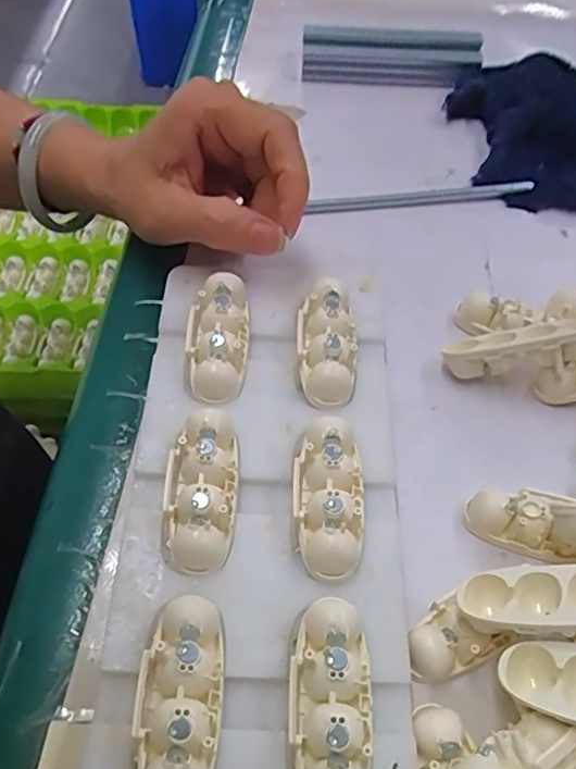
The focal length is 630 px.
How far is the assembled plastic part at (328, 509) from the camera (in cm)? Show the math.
Edges: (328, 416), (328, 582)
Real size ~ 5.9 cm
Size in pixels = 582 - 416 = 166 px
Depth = focal length * real size / size in pixels = 630 * 5.9 / 166 = 22.4 cm
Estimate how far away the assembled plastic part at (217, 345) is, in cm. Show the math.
Edges: (218, 271), (218, 404)
Real size ~ 5.5 cm
Size in pixels = 404 - 271 = 133 px
Depth = focal length * real size / size in pixels = 630 * 5.5 / 133 = 26.1 cm
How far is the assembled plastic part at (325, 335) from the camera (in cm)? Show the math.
Edges: (325, 278), (325, 408)
Real size ~ 5.4 cm
Size in pixels = 408 - 278 = 130 px
Depth = focal length * real size / size in pixels = 630 * 5.4 / 130 = 26.2 cm
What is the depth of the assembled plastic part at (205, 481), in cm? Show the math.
Edges: (209, 408), (193, 575)
Real size ~ 6.0 cm
Size in pixels = sqrt((209 - 193)**2 + (575 - 408)**2) = 168 px
Depth = focal length * real size / size in pixels = 630 * 6.0 / 168 = 22.5 cm
